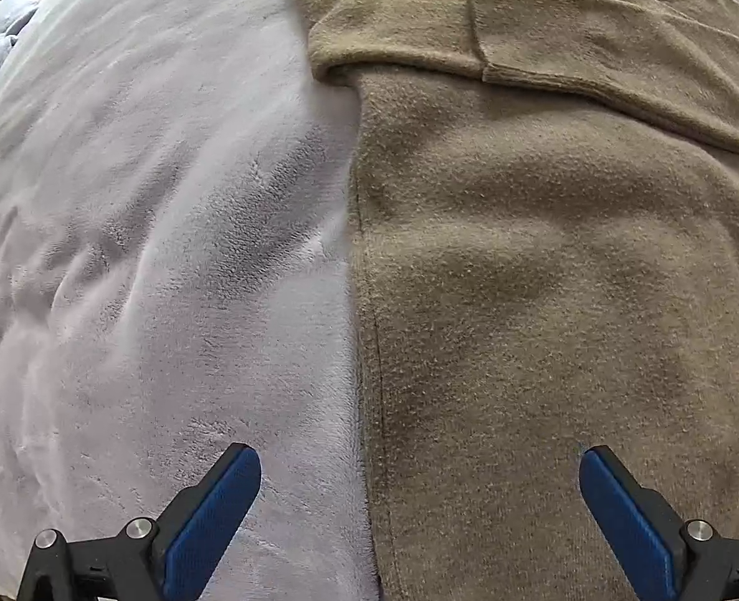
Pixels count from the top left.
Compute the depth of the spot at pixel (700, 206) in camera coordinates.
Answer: 0.168 m
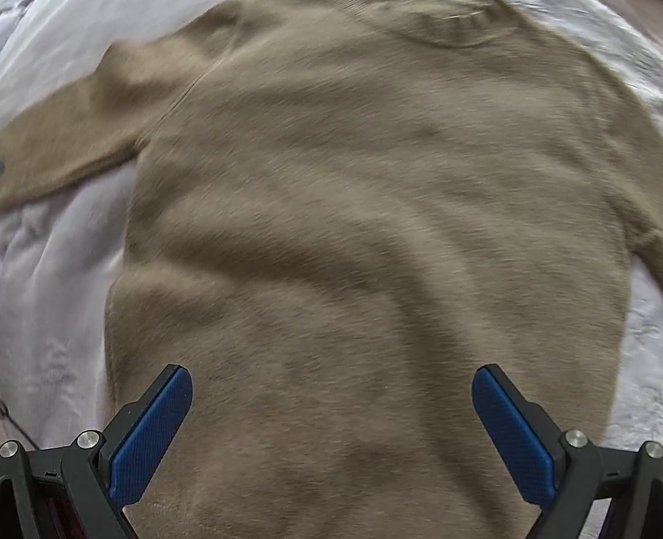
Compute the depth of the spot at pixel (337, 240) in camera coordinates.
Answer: 0.222 m
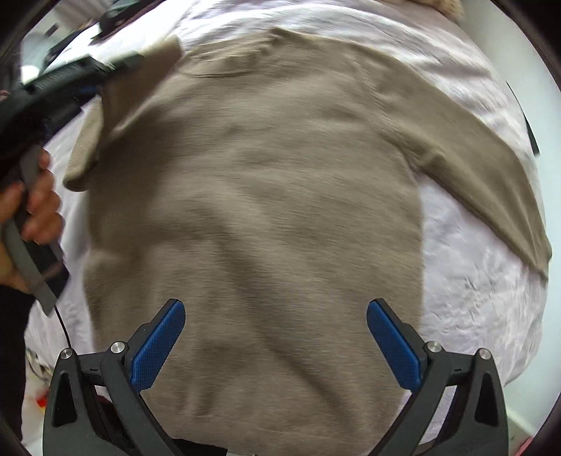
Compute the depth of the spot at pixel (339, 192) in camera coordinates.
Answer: 0.202 m
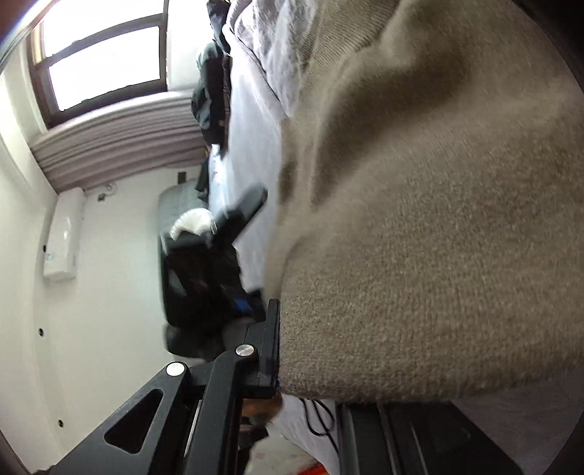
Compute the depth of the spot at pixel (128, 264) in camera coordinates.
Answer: 1.504 m
